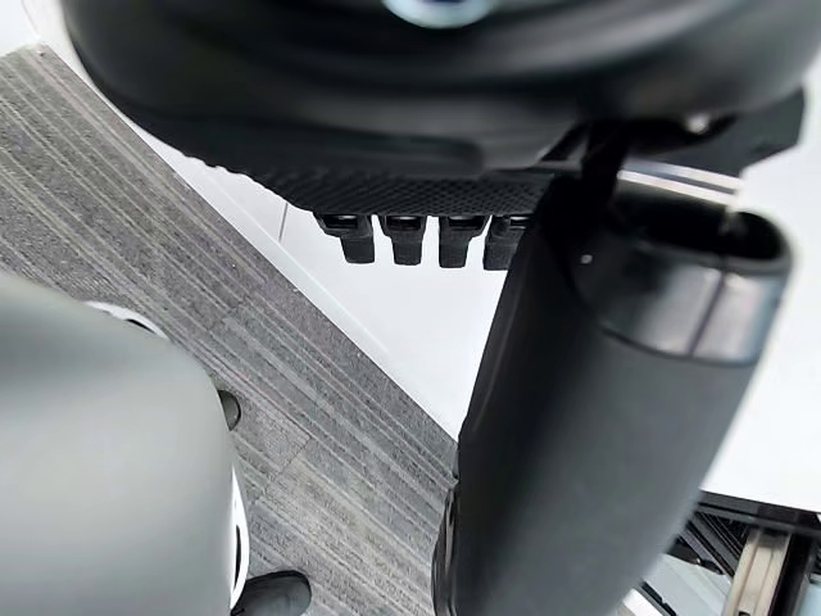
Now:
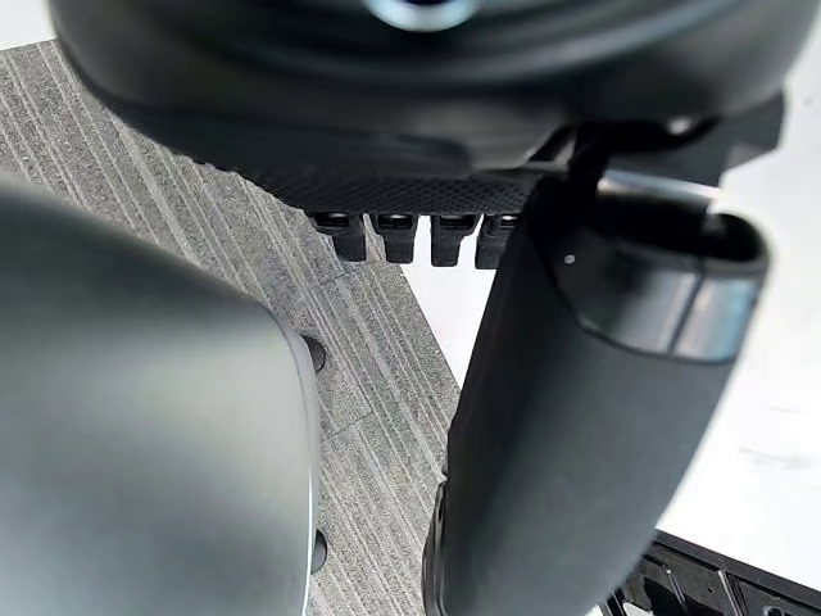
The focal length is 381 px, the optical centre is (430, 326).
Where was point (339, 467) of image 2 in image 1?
[294, 504]
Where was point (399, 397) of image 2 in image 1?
[334, 413]
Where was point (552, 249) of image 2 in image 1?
on the gripper
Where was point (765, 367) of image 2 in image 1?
hidden
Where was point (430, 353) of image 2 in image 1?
[352, 358]
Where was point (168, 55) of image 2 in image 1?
on the gripper
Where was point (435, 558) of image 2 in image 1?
on the gripper
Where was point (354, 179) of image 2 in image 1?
on the gripper
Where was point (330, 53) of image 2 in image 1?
on the gripper
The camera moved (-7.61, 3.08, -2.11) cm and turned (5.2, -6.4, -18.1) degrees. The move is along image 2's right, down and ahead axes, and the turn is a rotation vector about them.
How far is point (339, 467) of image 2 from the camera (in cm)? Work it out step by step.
Match in image 1: (294, 504)
Lens distortion: small
With the camera's turn undone = (294, 504) rotated by (-5.2, 6.4, 18.1) degrees = (282, 494)
Disparity in x = 282 - 339 = -57 px
Pixels from centre = 282 - 430 = -148 px
Depth = (focal length * move right - pixels from centre * move ahead) / disparity = (381 * (-7.61) - (-148) * (-2.11)) / (-57) = (-2899.41 - 312.28) / (-57) = -3211.69 / (-57) = 56.3 cm
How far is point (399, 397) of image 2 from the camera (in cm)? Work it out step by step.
Match in image 1: (334, 413)
Lens distortion: small
With the camera's turn undone = (334, 413) rotated by (-5.2, 6.4, 18.1) degrees = (349, 419)
Disparity in x = 349 - 399 = -50 px
Pixels from centre = 349 - 430 = -81 px
Depth = (focal length * move right - pixels from centre * move ahead) / disparity = (381 * (-7.61) - (-81) * (-2.11)) / (-50) = (-2899.41 - 170.91) / (-50) = -3070.32 / (-50) = 61.4 cm
